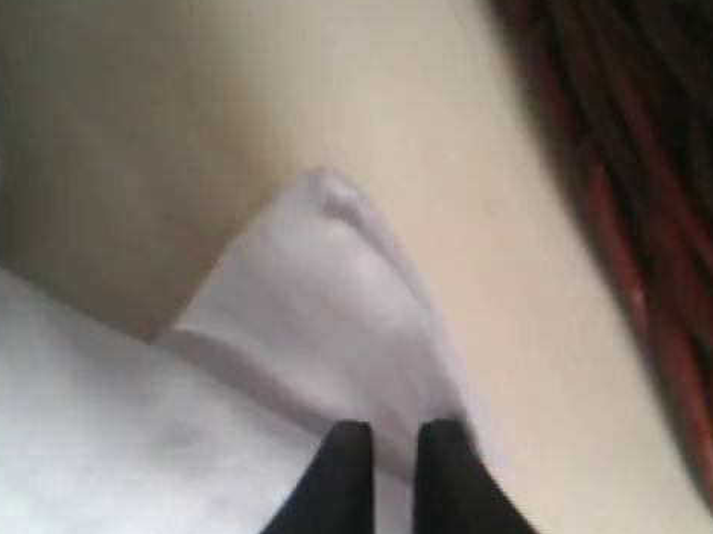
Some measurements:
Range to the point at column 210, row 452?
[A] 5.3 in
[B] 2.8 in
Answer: A
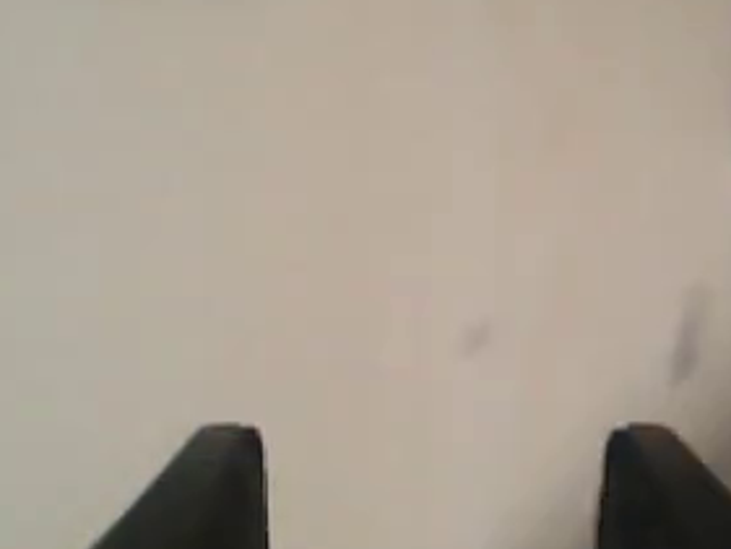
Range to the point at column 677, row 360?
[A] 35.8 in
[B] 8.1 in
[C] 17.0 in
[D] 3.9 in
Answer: B
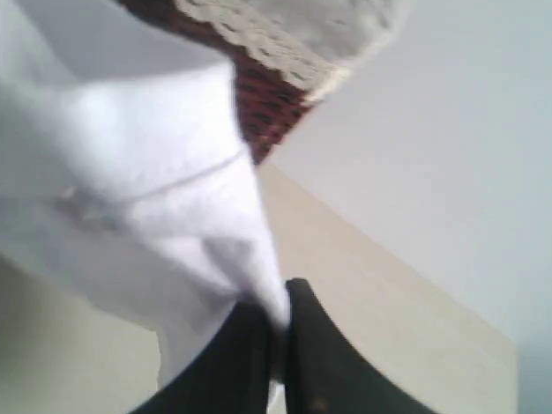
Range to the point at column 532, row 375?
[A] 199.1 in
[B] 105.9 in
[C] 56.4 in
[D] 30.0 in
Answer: D
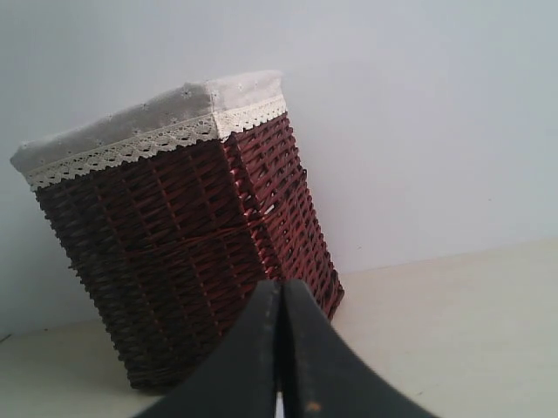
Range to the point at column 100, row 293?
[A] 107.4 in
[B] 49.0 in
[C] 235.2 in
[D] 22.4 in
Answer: D
